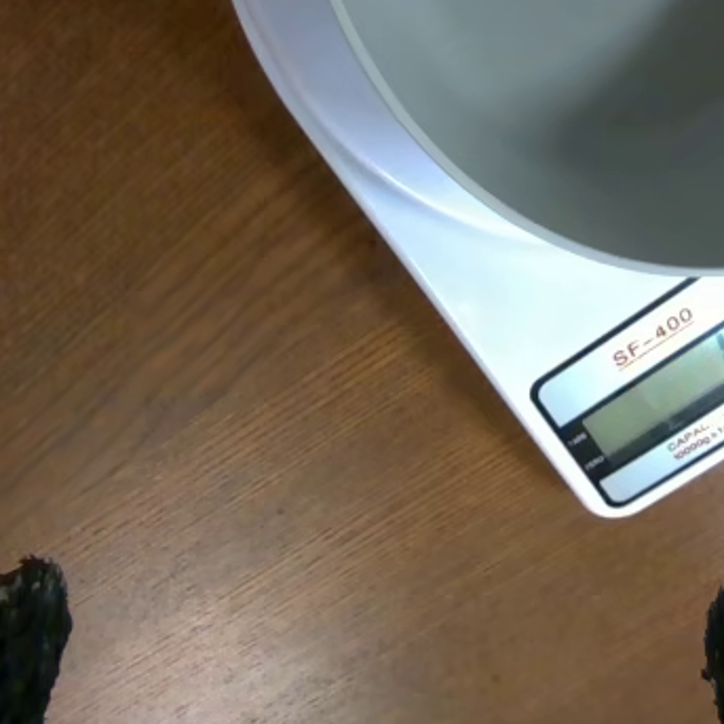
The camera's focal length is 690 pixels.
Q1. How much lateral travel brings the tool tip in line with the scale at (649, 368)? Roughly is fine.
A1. That's 7cm to the right.

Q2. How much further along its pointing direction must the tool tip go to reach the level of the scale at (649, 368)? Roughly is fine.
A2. Approximately 9cm.

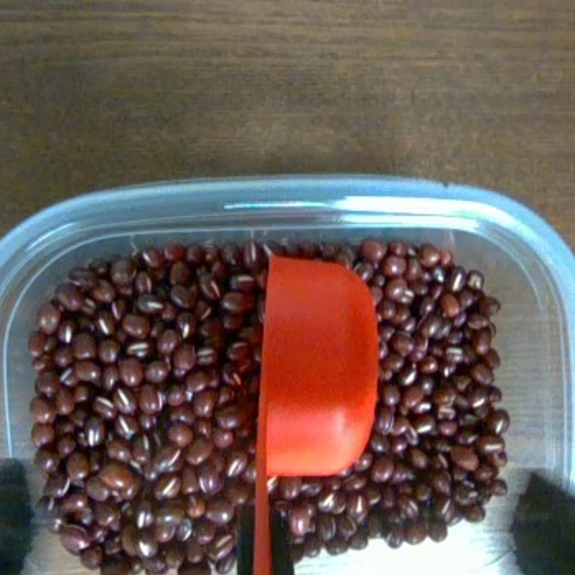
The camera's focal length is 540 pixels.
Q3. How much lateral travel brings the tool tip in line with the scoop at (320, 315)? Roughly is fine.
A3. That's 1cm to the right.

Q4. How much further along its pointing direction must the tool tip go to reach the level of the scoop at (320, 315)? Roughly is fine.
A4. Approximately 5cm.

